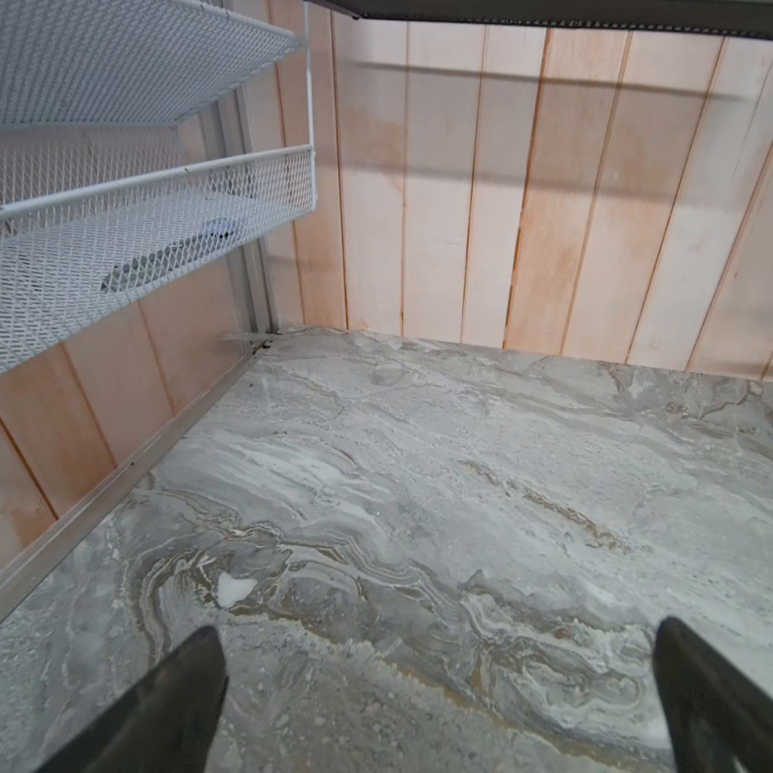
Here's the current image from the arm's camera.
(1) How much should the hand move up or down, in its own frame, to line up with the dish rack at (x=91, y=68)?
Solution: The up/down offset of the dish rack at (x=91, y=68) from the tool axis, in the end effector's frame, is 12.8 centimetres up.
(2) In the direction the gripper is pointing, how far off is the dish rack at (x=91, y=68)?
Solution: The dish rack at (x=91, y=68) is 20.6 centimetres ahead.
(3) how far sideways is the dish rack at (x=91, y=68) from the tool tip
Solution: Roughly 17.7 centimetres to the left for the dish rack at (x=91, y=68).
